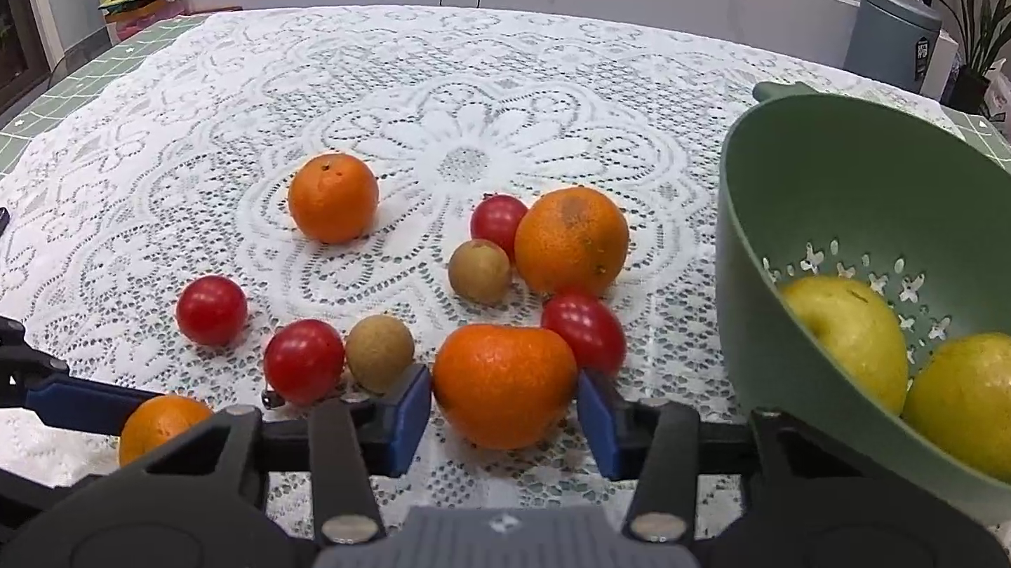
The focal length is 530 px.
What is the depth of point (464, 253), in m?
0.210
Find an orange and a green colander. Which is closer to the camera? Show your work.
Orange: at (504, 383), depth: about 13.8 cm
Green colander: at (831, 184), depth: about 21.8 cm
Compare the depths: 13.8 < 21.8
Answer: orange
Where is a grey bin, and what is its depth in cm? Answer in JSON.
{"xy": [893, 41], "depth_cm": 101.2}
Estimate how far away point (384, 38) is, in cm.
46.0
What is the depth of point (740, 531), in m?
0.052
